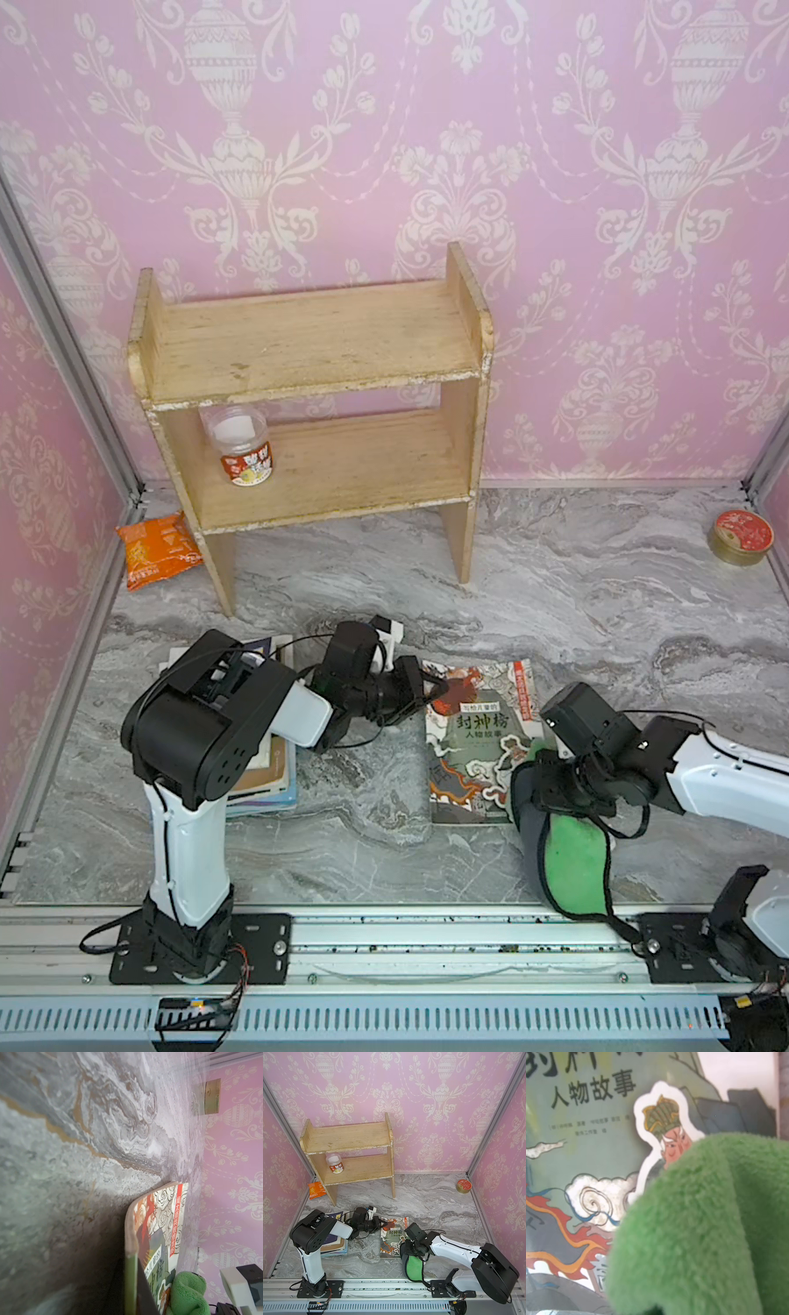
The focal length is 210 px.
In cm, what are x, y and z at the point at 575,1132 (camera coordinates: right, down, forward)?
(-3.9, -2.4, 12.4)

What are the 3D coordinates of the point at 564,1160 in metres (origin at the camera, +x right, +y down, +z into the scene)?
(-0.047, -0.012, 0.133)

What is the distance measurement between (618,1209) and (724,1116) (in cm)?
7.4

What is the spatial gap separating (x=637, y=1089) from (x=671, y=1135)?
2.3cm

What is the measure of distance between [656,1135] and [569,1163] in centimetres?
5.8

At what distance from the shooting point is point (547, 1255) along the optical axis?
172 millimetres

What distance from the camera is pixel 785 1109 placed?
2.55 inches

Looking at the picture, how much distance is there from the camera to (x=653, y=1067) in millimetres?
88

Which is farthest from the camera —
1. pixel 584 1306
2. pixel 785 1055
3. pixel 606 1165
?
pixel 584 1306

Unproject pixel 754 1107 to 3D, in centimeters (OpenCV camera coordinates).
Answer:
(3.3, -2.5, 6.7)

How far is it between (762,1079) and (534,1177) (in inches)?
5.45

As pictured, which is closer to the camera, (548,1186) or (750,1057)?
(750,1057)

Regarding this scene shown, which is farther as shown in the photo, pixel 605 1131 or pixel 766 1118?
pixel 605 1131

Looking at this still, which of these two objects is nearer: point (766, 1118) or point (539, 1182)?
point (766, 1118)

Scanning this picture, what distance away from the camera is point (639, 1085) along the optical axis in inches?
3.73

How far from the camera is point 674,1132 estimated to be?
0.09 metres

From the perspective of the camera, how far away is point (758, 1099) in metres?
0.07

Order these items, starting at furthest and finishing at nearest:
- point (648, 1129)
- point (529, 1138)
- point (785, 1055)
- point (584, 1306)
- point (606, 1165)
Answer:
point (584, 1306) > point (529, 1138) > point (606, 1165) > point (648, 1129) > point (785, 1055)

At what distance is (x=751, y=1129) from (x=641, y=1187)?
5.9 centimetres

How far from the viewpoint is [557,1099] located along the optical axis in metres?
0.12

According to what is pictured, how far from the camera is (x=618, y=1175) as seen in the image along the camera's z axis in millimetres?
116

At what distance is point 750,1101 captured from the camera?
0.07m

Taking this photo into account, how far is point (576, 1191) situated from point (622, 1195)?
0.03 m
